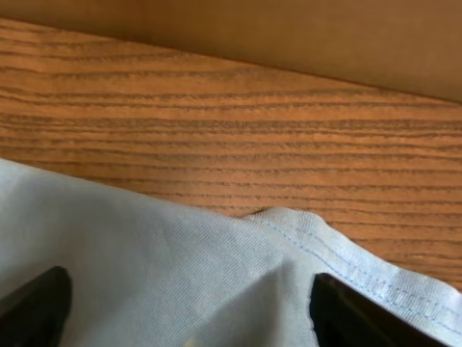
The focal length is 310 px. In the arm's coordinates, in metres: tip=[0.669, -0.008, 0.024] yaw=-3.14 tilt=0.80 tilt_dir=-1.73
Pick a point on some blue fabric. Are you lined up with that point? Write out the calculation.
Blue fabric: at (192, 278)
Spot straight below the gripper: (180, 284)
Gap right in the image: about 0.005 m
Gap up in the image: about 0.002 m
Image right, in the arm's axes = (cos(yaw), sin(yaw)) = (cos(-3.14), sin(-3.14)) = (-1.000, -0.002)
Image up, in the arm's axes = (-sin(yaw), cos(yaw)) = (0.002, -1.000)
Move = gap right * image right + gap up * image up = 0.005 * (-1.000, -0.002) + 0.002 * (0.002, -1.000) = (-0.005, -0.002) m
Goal = tip + move = (0.669, -0.008) + (-0.005, -0.002) = (0.664, -0.010) m
Length of the move = sqrt((-0.005)^2 + (-0.002)^2) = 0.005 m
Lined up (within 0.02 m)? 0.005 < 0.02, so yes
